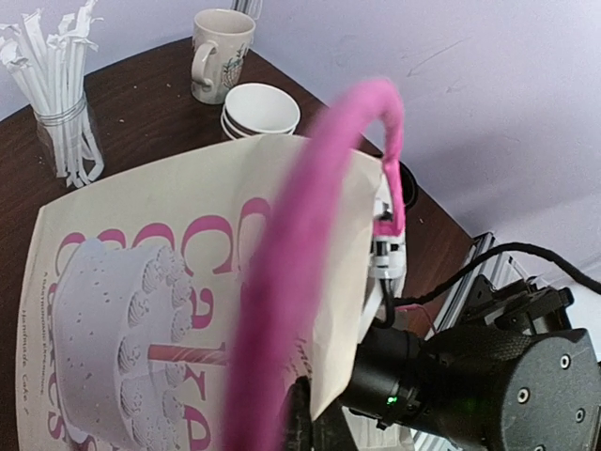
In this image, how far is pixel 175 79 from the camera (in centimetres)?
47.8

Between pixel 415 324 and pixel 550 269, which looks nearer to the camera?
pixel 415 324

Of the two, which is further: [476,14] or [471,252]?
[471,252]

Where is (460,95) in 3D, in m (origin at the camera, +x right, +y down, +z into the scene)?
(0.254, -0.234, 0.455)

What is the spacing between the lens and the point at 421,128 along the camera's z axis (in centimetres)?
53.9

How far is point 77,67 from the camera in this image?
0.209 metres

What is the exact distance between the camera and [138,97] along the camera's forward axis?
434mm

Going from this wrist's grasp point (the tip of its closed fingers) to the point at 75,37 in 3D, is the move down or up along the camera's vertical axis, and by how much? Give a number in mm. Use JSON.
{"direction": "up", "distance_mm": 219}

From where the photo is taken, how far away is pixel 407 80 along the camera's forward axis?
501 mm

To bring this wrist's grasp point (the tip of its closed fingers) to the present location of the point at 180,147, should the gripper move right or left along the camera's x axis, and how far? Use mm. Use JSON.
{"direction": "left", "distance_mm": 186}

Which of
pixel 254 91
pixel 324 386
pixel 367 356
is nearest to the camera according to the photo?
pixel 324 386

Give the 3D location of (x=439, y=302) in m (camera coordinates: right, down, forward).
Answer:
(0.196, 0.102, 0.444)

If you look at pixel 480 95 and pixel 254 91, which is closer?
pixel 254 91

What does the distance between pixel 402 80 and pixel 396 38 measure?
77mm

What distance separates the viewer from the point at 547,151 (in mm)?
408

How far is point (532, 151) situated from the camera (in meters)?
0.425

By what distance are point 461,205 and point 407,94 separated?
0.783 feet

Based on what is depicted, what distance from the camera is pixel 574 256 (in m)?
0.455

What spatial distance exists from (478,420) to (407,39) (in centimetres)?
55.1

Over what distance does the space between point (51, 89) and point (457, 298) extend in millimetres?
587

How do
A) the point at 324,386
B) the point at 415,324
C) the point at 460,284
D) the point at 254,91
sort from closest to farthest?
1. the point at 324,386
2. the point at 254,91
3. the point at 415,324
4. the point at 460,284

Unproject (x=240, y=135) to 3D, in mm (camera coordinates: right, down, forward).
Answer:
(-74, -107, 324)

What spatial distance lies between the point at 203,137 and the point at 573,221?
2.102 ft

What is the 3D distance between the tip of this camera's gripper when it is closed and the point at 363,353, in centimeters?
7.0

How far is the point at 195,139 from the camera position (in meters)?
0.431

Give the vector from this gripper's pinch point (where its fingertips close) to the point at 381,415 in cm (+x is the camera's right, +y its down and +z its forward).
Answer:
(4.0, 4.9, 6.1)

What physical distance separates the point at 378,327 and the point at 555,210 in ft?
1.633
